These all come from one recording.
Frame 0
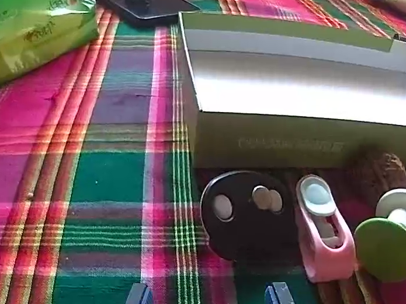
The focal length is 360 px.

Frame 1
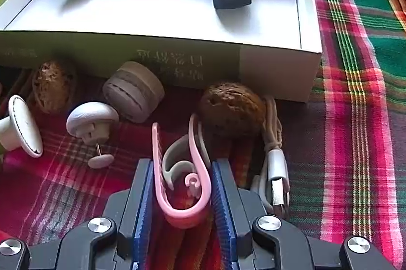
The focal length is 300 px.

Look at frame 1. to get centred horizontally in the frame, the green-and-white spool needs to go right.
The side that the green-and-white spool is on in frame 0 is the right.
